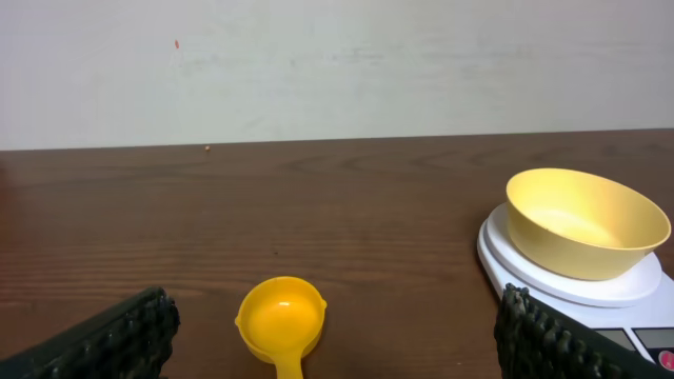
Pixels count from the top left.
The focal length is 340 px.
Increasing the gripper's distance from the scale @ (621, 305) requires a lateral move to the left.
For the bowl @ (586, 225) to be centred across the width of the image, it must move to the left.
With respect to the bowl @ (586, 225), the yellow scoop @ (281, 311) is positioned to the left in the frame.
